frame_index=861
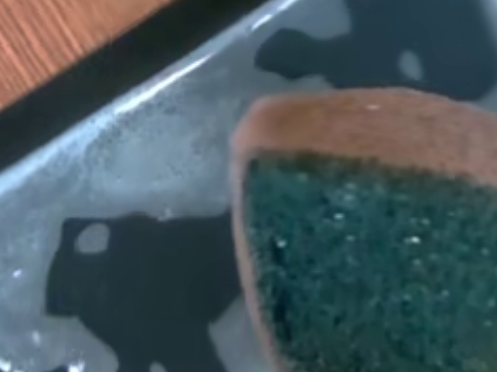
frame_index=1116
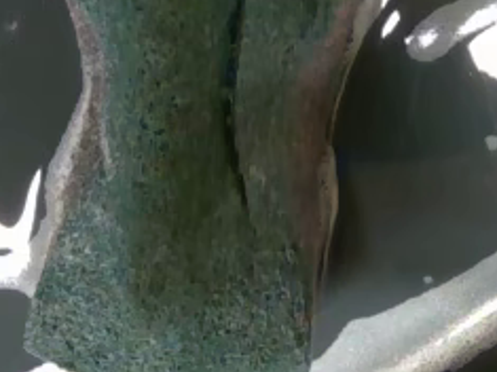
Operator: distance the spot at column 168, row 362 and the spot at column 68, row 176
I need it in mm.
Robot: Just about 44 mm.
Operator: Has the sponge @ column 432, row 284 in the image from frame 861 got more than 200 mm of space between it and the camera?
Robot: Nope
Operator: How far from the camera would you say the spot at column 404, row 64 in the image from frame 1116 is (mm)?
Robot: The depth is 132 mm.
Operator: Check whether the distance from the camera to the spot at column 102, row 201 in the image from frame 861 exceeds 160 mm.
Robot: Yep
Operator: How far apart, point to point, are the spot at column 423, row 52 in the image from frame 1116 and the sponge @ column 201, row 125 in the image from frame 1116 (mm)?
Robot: I get 48 mm.
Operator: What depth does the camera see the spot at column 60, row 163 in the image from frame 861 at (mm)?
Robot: 266 mm or so.
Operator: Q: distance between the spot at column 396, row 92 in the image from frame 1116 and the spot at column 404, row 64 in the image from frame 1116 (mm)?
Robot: Estimated: 6 mm.
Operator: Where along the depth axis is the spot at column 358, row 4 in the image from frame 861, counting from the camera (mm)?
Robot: Close to 250 mm.
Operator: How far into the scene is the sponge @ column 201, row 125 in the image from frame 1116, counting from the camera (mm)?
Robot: Roughly 111 mm.
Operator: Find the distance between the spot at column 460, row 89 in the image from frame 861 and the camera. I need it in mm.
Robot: About 243 mm.
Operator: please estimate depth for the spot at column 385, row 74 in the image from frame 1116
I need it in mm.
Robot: Somewhere near 133 mm.
